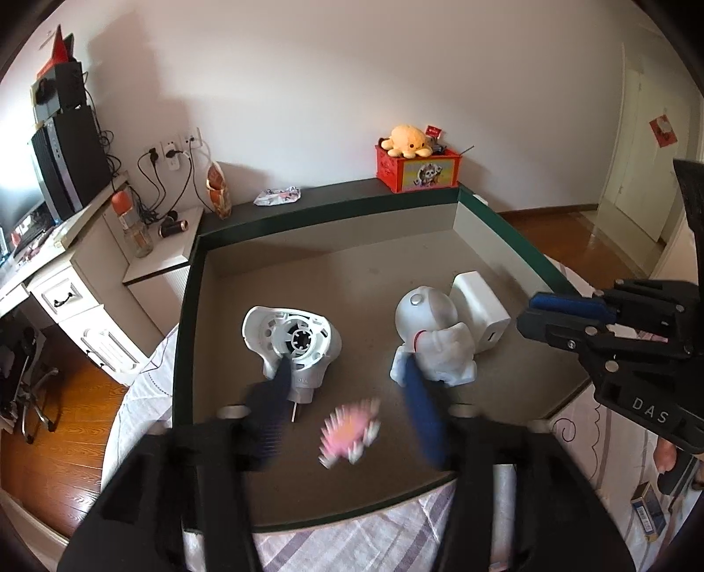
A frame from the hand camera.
Q: the depth at the spot at pixel (145,349)? Report lengths in inches. Answer in JSON.
A: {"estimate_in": 31.3}
Q: Tell me the distance between the spot at pixel (328,394) and the spot at pixel (299,97). Report lengths in inches. Answer in JSON.
A: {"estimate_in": 42.5}
Q: I'd like the distance from the camera to the spot at pixel (230,240). Report lengths in inches. Answer in JSON.
A: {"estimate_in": 9.1}
Q: how far away is the spot at pixel (299,97) from the camera in this shot
Report lengths in inches. Answer in JSON.
A: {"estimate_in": 33.6}
Q: quick check: the spot at pixel (328,394) or the spot at pixel (450,265) closer to cam? Answer in JSON.
A: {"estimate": "spot at pixel (328,394)"}
Q: Which has the larger depth value, the spot at pixel (418,184) or the spot at pixel (464,397)? Answer in JSON.
A: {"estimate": "spot at pixel (418,184)"}
